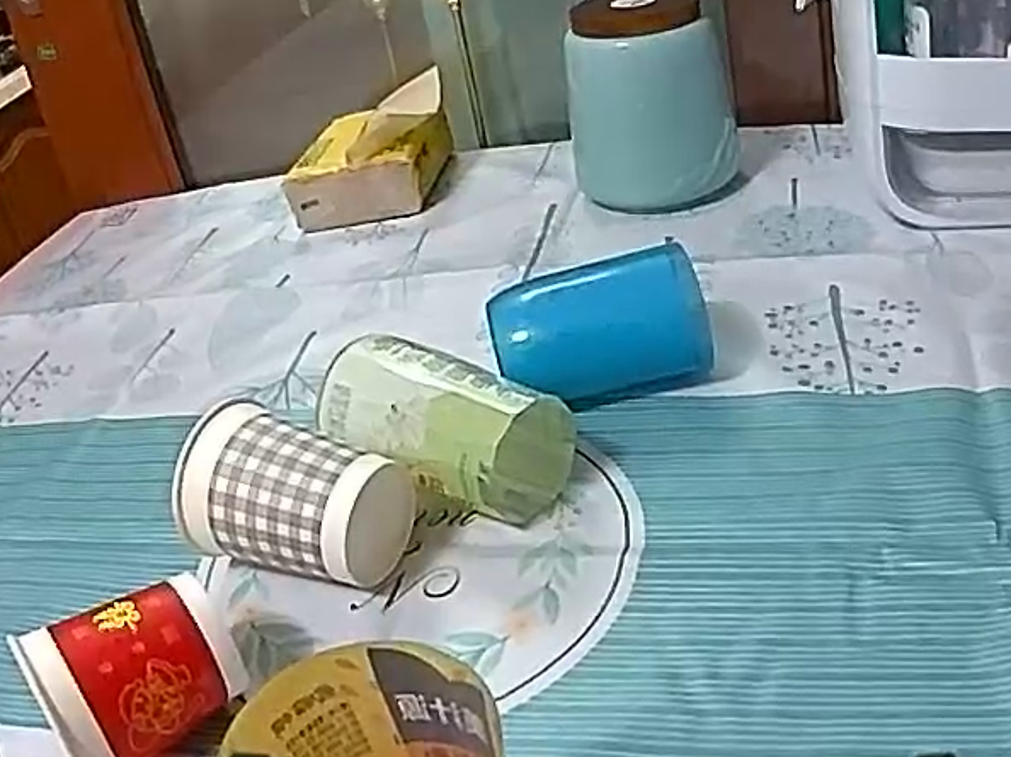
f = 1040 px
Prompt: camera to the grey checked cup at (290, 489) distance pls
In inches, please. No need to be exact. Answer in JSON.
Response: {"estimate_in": 16}

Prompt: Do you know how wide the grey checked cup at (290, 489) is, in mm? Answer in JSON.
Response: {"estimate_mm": 60}

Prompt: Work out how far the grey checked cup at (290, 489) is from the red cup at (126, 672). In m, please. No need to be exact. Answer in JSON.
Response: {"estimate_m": 0.10}

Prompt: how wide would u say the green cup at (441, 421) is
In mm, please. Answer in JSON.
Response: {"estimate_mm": 53}

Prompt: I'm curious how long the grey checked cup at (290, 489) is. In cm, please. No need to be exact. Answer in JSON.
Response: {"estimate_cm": 11}

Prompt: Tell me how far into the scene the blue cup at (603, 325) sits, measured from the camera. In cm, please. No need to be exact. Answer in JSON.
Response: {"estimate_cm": 49}

